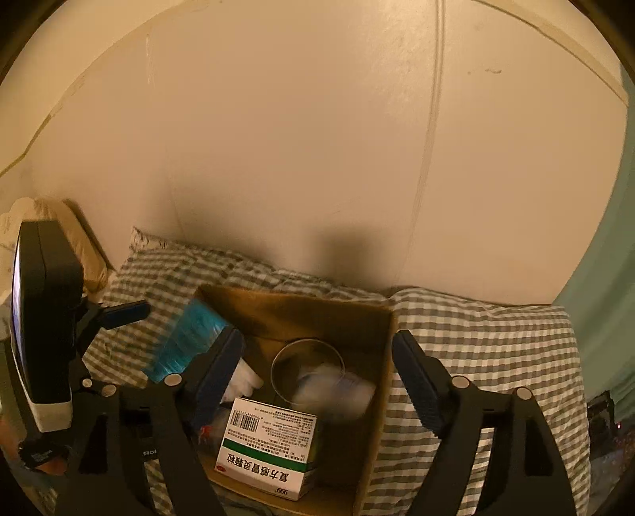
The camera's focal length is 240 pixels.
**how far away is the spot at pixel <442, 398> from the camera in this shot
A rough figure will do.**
approximately 66 mm

